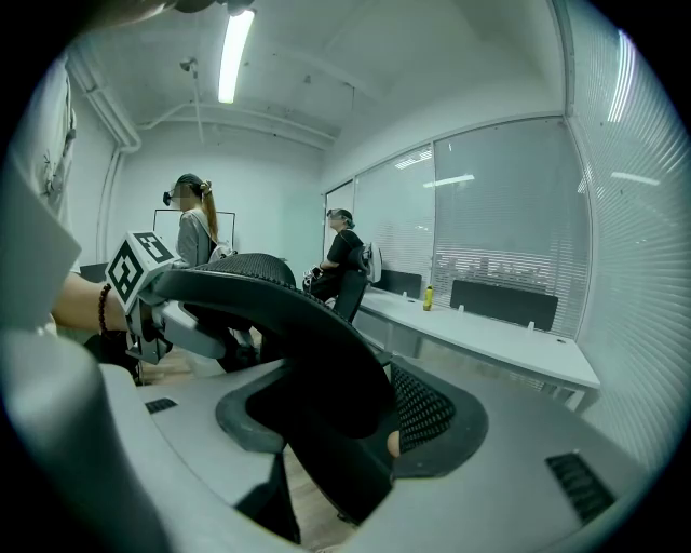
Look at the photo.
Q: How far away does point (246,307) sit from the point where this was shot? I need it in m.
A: 0.08 m
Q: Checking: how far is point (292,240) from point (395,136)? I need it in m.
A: 2.40 m
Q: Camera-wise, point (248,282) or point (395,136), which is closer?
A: point (248,282)
